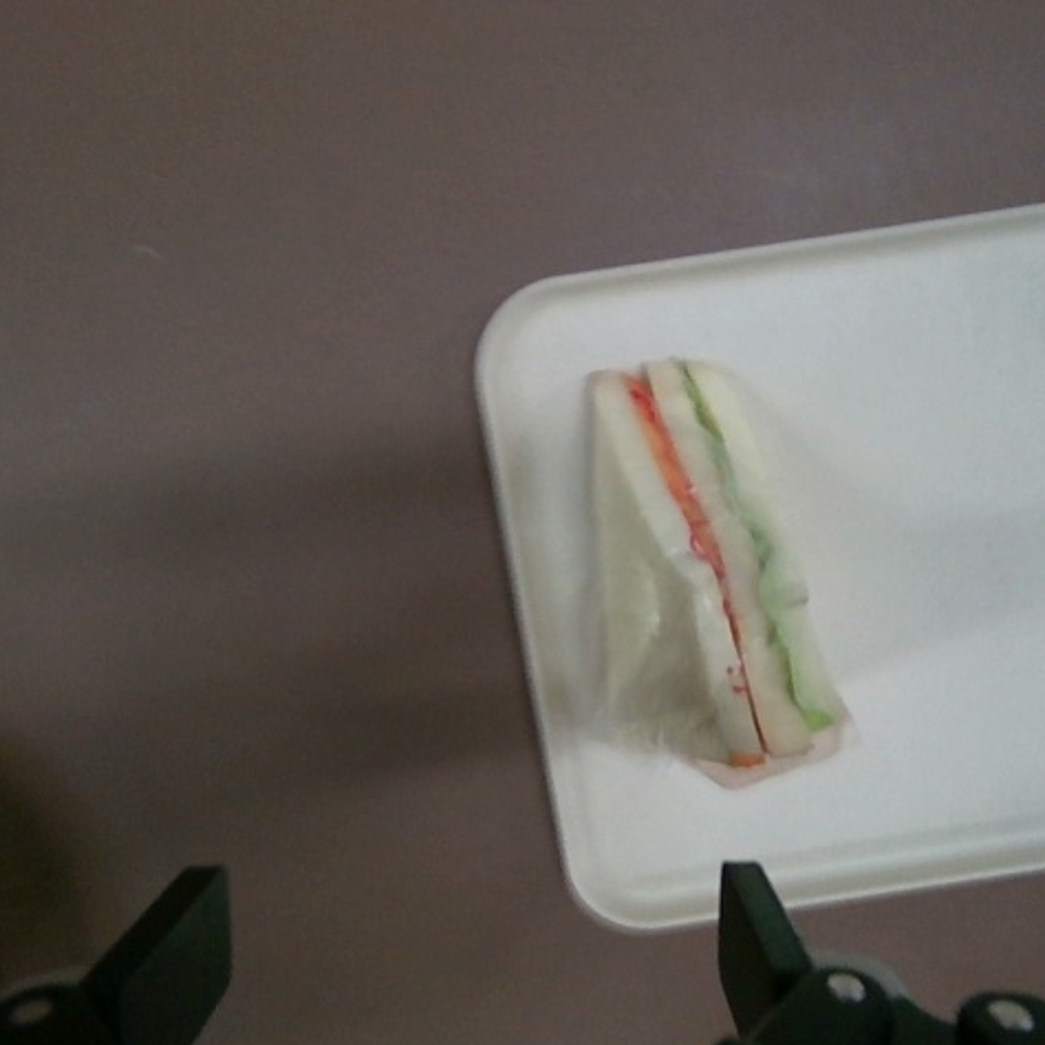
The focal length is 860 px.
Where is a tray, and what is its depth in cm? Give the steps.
Pixel: (1030, 442)
Endpoints: (878, 233), (977, 878)
Size in the image = sqrt((977 - 878)^2 + (878 - 233)^2) = 653 px
True size ≈ 27.1 cm
Distance = focal length * true size / size in the image = 860 * 27.1 / 653 = 35.7 cm
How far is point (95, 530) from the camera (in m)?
0.33
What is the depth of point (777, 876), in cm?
36.5
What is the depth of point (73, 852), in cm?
35.6
